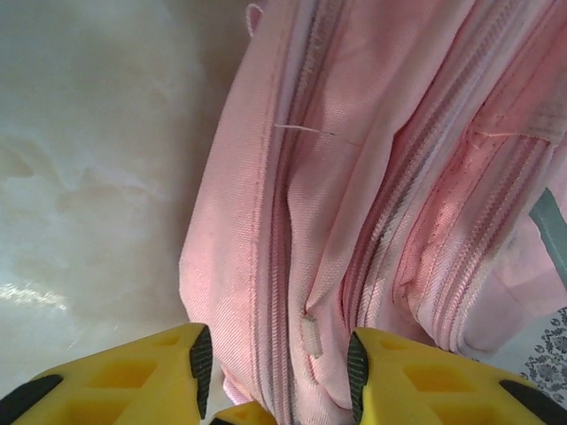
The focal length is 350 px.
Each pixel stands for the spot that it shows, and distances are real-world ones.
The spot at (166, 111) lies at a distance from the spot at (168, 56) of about 2.1cm.
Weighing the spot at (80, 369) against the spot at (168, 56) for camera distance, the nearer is the spot at (80, 369).
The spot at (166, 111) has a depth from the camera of 14.2cm.
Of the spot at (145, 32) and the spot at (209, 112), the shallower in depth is the spot at (145, 32).
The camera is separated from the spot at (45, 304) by 14.0cm.
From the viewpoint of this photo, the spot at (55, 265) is 13.7cm away.
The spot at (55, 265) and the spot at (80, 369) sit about 8.7cm from each other.
